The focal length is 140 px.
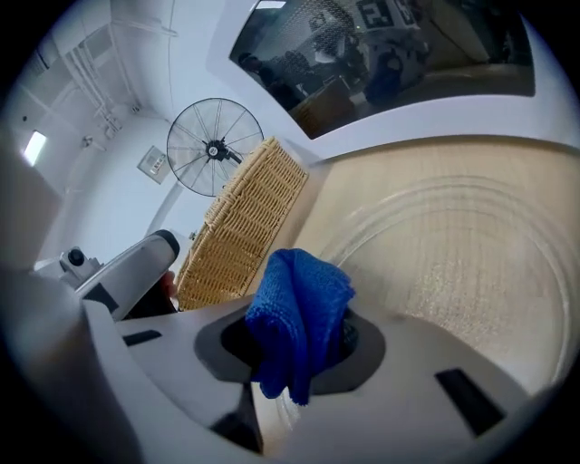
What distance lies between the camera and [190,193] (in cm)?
218.0

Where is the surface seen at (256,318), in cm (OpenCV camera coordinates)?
(-1.8, 4.7, 6.3)

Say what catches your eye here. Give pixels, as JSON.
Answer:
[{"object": "folded blue cloth", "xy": [299, 308]}, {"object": "clear glass turntable plate", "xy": [470, 262]}]

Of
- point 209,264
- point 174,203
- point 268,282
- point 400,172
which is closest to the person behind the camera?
point 268,282

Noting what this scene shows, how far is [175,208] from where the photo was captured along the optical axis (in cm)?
204.5

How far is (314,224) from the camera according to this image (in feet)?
0.574

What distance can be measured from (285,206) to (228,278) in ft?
0.466

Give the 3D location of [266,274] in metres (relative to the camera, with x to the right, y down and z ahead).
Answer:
(-0.017, 0.032, 0.093)

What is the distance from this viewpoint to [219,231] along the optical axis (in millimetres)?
167

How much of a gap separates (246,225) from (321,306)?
0.497ft

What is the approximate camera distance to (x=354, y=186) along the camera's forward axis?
159mm

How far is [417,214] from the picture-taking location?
0.091 meters

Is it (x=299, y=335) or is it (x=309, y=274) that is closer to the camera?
(x=299, y=335)

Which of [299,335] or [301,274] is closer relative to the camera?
[299,335]

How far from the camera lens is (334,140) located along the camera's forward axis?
16.9cm

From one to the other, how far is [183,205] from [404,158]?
2.933 m

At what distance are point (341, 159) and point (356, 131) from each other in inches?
2.72

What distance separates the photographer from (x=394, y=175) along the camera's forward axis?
4.88 inches
